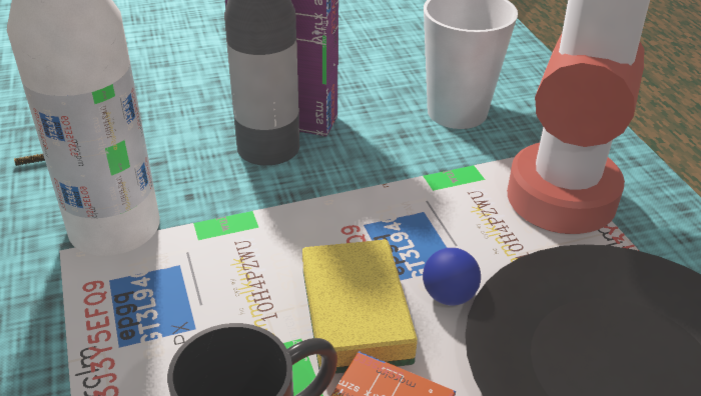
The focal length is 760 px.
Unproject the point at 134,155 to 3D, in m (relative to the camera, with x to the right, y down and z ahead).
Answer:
(-0.163, -0.032, 0.569)

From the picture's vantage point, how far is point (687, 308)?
562 millimetres

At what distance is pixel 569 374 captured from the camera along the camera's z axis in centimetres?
52.0

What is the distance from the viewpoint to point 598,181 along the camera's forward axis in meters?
0.632

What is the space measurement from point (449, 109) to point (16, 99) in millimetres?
446

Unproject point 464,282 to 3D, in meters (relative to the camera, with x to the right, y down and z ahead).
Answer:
(0.081, 0.060, 0.545)

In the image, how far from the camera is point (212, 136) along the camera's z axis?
2.421 feet

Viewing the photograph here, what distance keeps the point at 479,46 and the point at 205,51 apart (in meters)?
0.336

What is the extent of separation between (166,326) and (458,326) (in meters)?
0.212

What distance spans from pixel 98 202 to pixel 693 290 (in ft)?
1.472

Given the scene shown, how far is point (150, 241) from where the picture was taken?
0.619 meters

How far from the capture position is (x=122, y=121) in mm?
545

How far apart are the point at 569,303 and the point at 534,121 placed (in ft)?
0.823

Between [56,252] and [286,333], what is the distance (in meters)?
0.209

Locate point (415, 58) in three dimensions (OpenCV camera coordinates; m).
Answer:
(0.073, -0.157, 0.861)

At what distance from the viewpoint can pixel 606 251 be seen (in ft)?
1.964

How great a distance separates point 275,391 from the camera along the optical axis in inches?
18.45

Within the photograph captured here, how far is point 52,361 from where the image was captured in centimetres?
52.5
